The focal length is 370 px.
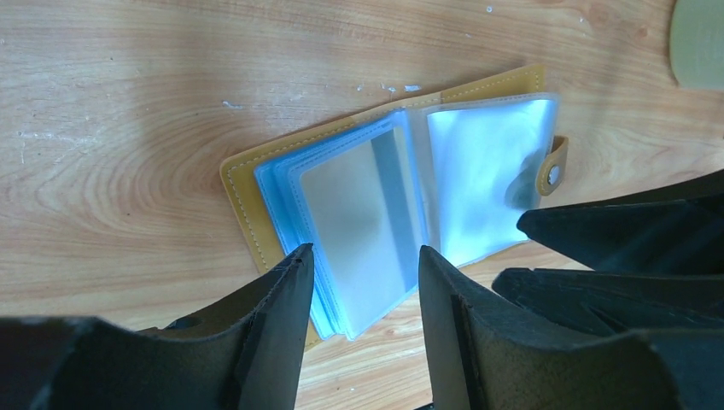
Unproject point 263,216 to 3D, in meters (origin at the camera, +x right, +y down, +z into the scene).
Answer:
(-0.044, 0.003, 0.154)

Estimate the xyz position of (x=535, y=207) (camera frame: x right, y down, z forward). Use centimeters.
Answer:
(9.4, -0.1, 20.6)

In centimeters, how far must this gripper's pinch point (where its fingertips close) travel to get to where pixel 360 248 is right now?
1.6

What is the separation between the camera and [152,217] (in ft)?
0.445

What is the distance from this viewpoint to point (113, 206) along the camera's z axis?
12.8 centimetres

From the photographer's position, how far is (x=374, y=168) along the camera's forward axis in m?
0.159

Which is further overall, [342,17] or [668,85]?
[668,85]

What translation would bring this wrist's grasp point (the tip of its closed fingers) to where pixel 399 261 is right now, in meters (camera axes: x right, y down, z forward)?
(0.017, 0.009, 0.034)

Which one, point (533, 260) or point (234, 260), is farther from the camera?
point (533, 260)

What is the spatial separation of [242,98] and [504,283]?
132 mm

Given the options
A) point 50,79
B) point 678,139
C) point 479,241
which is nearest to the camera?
point 50,79

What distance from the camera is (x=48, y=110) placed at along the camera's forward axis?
112 millimetres

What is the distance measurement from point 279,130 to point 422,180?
71 mm

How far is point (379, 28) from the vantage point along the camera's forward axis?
15.1cm

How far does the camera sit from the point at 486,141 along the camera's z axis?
0.572 feet

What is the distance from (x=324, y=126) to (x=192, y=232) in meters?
0.067

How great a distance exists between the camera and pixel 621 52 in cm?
22.9

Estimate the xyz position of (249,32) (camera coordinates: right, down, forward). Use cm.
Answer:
(-4.2, -6.3, 13.0)

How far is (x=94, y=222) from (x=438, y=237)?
5.84 inches

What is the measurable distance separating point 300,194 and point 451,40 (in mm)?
100

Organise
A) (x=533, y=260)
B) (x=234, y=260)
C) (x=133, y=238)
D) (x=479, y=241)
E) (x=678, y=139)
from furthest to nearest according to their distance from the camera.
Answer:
(x=678, y=139) → (x=533, y=260) → (x=479, y=241) → (x=234, y=260) → (x=133, y=238)

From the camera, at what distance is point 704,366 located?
0.031 metres

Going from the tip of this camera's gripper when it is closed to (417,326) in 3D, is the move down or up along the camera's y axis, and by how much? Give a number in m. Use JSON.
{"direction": "down", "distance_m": 0.055}

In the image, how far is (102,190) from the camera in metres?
0.125

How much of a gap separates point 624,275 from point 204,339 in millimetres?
144

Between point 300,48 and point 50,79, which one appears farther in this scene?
point 300,48

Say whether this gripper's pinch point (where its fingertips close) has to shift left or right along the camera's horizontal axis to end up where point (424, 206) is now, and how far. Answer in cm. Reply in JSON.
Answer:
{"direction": "right", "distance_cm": 2.9}
